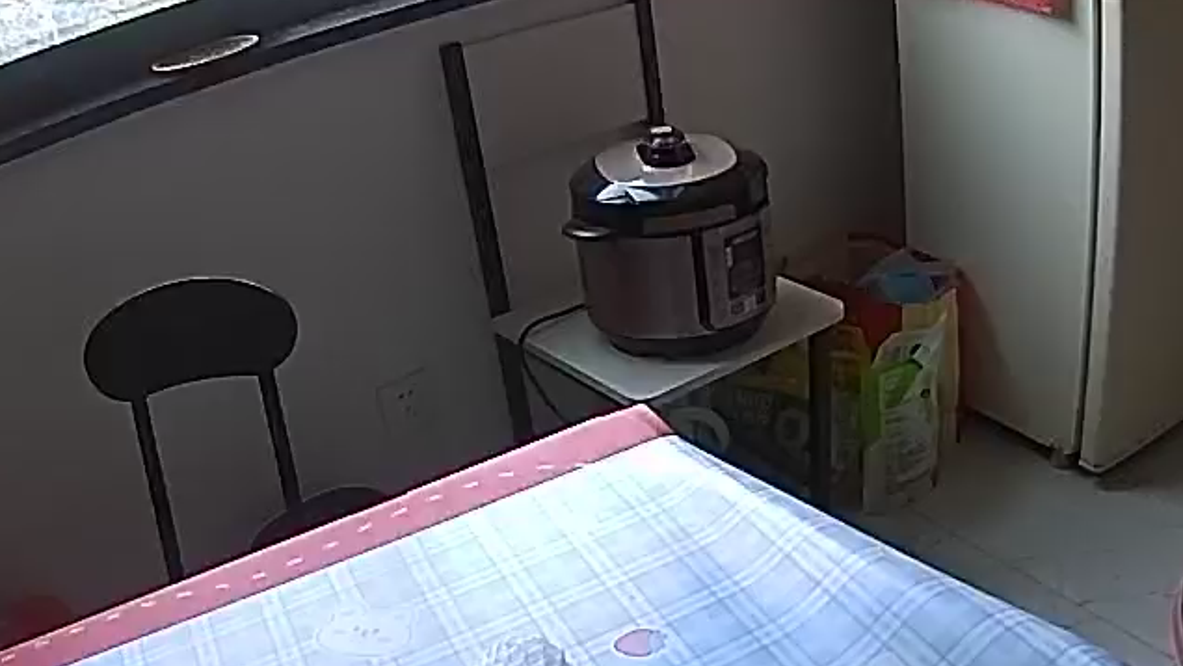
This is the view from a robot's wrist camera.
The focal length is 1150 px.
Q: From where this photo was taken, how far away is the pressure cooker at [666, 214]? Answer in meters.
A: About 1.445m.
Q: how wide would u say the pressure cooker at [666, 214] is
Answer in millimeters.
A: Probably around 260mm.
